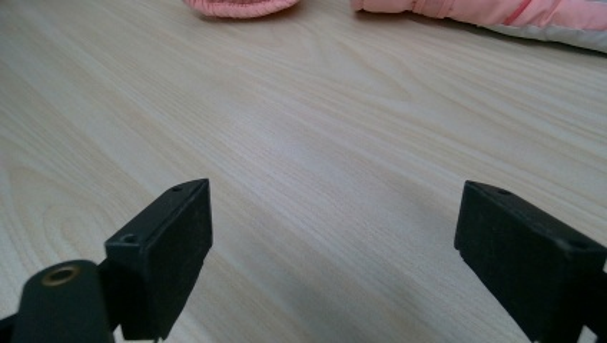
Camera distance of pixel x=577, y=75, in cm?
18.2 cm
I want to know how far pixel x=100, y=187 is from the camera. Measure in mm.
159 mm
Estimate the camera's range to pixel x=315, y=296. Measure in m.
0.125 m
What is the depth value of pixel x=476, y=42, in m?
0.203 m
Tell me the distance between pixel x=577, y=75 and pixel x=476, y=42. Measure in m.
0.060 m
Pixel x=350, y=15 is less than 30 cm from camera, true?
Yes
